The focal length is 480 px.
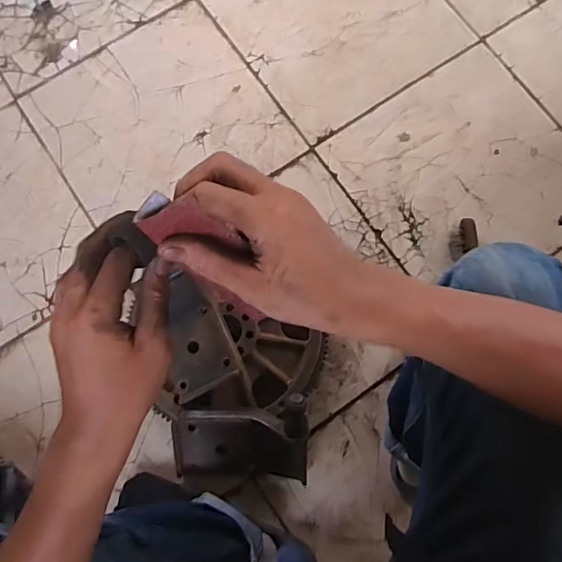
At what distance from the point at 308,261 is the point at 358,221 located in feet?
2.01

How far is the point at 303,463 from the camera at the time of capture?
0.71 m

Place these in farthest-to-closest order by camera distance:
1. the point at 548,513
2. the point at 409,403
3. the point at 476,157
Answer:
the point at 476,157 > the point at 409,403 > the point at 548,513

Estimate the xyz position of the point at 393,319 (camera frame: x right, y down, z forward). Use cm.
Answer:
(6.9, 2.3, 29.4)

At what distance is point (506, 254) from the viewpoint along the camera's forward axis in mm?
397

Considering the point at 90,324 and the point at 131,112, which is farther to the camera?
the point at 131,112

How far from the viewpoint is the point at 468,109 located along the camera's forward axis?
91.3 centimetres

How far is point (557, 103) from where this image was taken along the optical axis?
35.59 inches

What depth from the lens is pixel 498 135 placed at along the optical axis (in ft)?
2.95

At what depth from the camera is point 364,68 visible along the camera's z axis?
0.90m

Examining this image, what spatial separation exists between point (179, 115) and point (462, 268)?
0.69 m

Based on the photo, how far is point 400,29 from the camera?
3.051 ft

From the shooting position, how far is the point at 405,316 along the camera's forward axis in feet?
0.96

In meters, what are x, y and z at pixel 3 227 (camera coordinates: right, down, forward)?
(-0.504, -0.097, 0.874)

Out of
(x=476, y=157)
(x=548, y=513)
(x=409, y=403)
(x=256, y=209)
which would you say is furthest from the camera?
(x=476, y=157)

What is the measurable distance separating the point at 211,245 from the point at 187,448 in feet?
1.76

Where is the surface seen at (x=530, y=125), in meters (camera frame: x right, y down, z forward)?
(0.467, -0.292, 0.903)

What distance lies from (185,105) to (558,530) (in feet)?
2.82

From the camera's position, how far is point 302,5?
94.6 centimetres

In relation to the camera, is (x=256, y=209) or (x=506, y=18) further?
(x=506, y=18)

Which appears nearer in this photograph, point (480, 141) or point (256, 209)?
point (256, 209)

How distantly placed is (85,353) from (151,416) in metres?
0.54

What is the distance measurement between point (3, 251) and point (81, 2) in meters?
0.53
